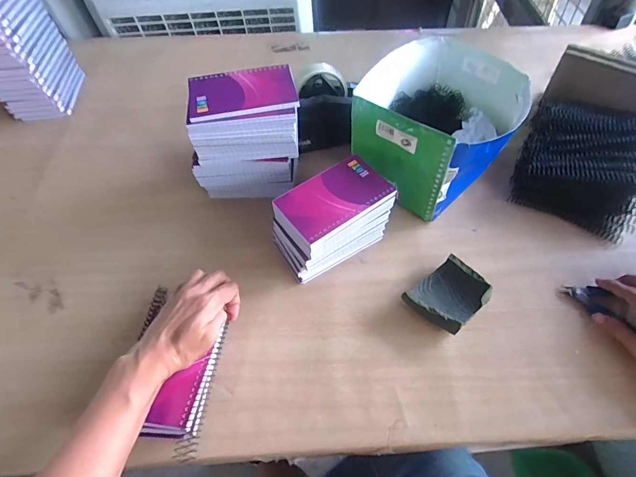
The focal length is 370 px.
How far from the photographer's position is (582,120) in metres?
0.547

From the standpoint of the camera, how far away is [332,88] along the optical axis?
584mm

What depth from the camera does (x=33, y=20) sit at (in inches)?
26.61

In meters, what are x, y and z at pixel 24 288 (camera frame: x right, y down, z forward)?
(-0.389, 0.066, 0.526)

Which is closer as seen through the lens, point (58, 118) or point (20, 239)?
point (20, 239)

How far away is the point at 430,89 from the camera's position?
63.2 cm

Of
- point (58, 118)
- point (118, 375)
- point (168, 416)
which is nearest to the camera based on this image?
point (118, 375)

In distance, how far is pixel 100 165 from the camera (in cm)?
65.8

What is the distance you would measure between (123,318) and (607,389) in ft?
1.963

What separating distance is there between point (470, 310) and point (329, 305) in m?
0.175

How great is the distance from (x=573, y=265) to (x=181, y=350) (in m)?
0.512

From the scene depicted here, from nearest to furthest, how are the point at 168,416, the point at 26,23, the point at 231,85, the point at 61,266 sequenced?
the point at 168,416
the point at 231,85
the point at 61,266
the point at 26,23

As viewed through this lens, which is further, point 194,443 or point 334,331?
point 334,331

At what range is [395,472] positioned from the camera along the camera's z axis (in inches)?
21.63

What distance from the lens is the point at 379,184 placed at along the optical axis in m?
0.459

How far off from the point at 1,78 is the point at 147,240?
0.403 m

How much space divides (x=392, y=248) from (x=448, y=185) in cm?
11.5

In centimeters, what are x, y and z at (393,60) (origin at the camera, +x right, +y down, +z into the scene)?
(11.9, -27.7, 56.5)

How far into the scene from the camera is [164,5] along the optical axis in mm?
872

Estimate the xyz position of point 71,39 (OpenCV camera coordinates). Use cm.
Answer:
(-59.1, -48.2, 94.4)

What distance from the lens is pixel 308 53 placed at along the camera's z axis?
31.89 inches

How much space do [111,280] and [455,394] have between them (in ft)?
1.543

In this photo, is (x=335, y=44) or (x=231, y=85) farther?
(x=335, y=44)
